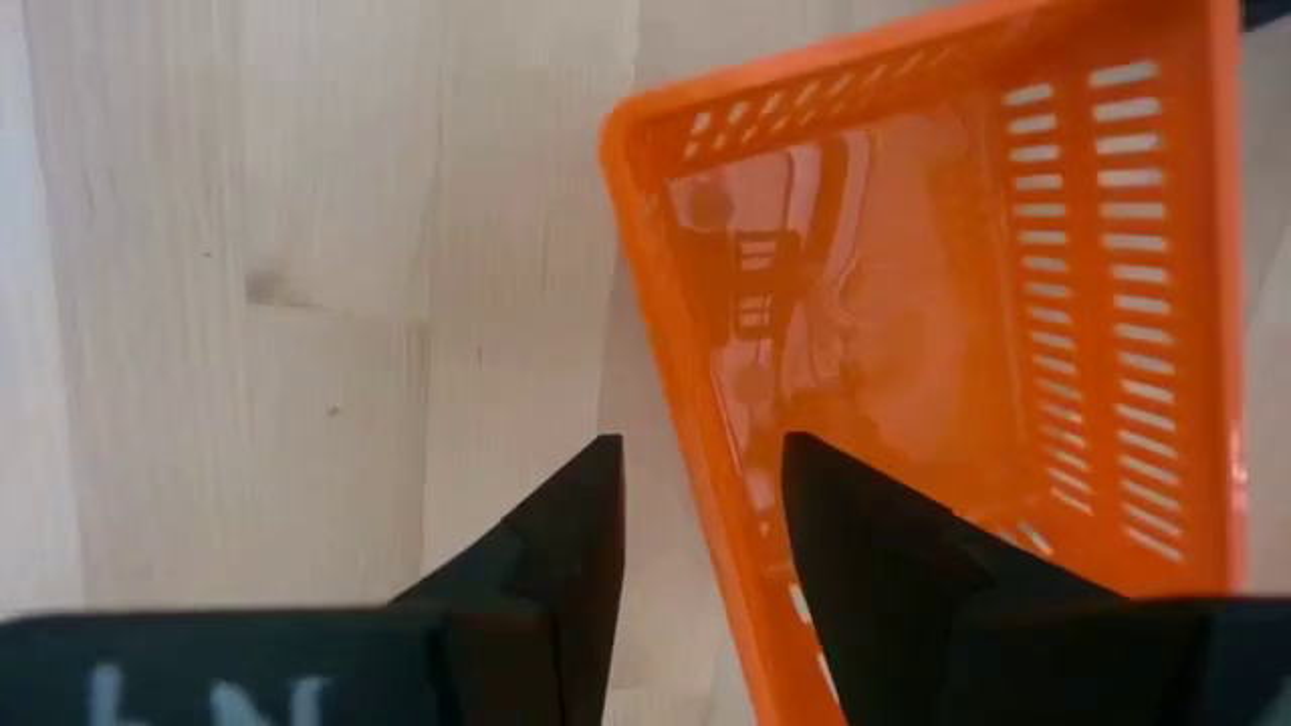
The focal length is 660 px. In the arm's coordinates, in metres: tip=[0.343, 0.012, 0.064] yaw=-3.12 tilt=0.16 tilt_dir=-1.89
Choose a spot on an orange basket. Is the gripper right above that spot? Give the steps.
Orange basket: at (924, 200)
Going straight down, the gripper lands at: (668, 378)
Error right in the picture ~ 0.067 m
Error up in the picture ~ 0.047 m
Picture right, in the arm's axes = (cos(yaw), sin(yaw)) = (cos(-3.12), sin(-3.12)) = (-1.000, -0.022)
Picture up, in the arm's axes = (-sin(yaw), cos(yaw)) = (0.022, -1.000)
Move = error right * picture right + error up * picture up = 0.067 * (-1.000, -0.022) + 0.047 * (0.022, -1.000) = (-0.066, -0.048) m
Target = tip + move = (0.343, 0.012) + (-0.066, -0.048) = (0.277, -0.036) m
Length of the move = sqrt((-0.066)**2 + (-0.048)**2) = 0.082 m
Lined up (within 0.02 m)? 0.082 >= 0.02, so no
